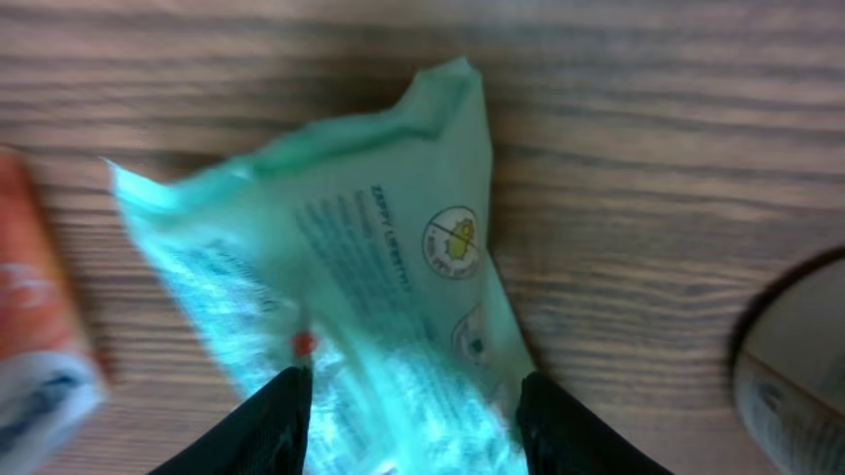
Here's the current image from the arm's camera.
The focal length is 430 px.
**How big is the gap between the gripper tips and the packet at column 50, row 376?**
0.096 meters.

